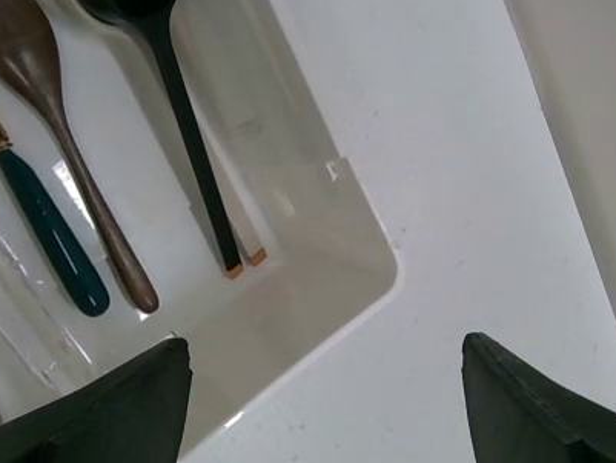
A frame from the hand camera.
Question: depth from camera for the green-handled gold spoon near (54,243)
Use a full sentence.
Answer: The z-distance from the camera to the green-handled gold spoon near (54,243) is 0.276 meters.

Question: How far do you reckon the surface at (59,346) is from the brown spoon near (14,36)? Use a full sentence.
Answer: The direct distance between the surface at (59,346) and the brown spoon near (14,36) works out to 0.135 meters.

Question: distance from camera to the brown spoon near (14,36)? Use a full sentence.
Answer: The depth of the brown spoon near (14,36) is 0.260 meters.

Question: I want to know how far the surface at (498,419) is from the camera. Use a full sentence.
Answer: As far as I can tell, the surface at (498,419) is 0.110 meters from the camera.

